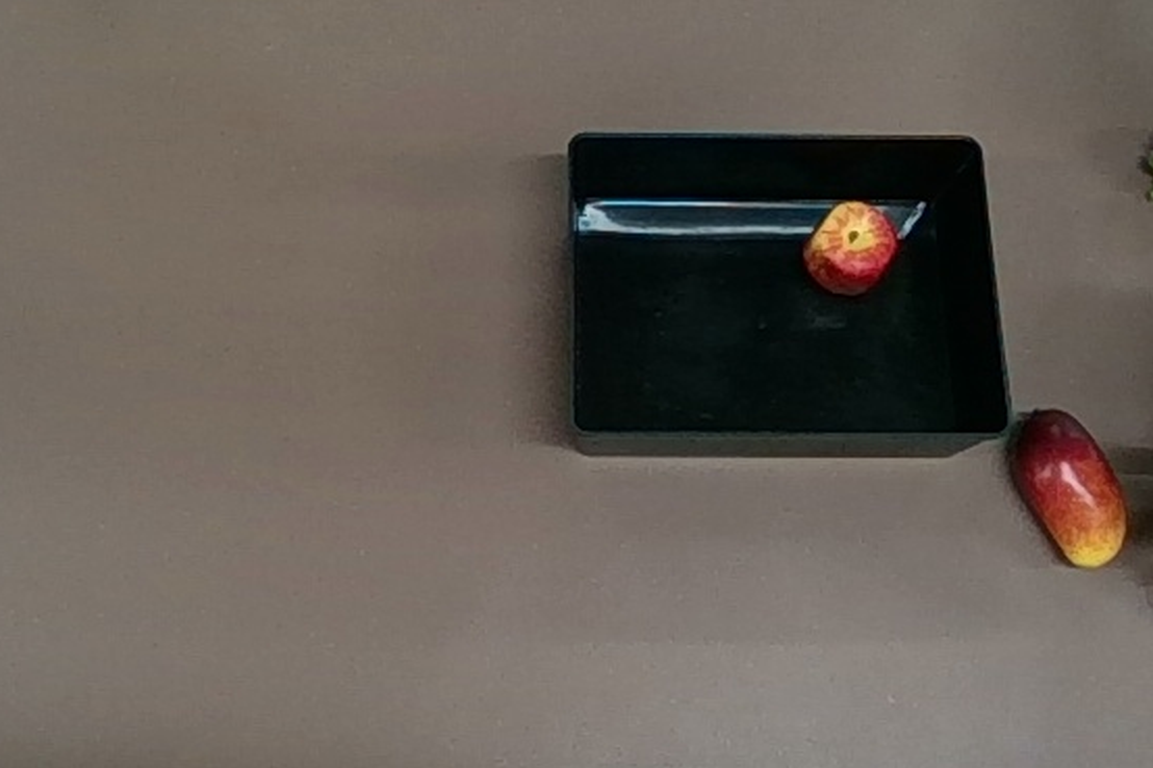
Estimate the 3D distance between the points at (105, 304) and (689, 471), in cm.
49.7
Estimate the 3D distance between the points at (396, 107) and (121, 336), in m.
0.303
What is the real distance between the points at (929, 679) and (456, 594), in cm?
36.2
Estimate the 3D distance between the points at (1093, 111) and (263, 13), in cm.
73.1
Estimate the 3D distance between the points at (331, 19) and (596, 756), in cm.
66.3
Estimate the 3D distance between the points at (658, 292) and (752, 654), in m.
0.297
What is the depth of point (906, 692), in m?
1.020
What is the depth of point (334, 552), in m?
1.053
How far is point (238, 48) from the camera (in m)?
1.195
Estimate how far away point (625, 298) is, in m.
1.115
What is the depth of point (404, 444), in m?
1.080
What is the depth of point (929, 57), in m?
1.193
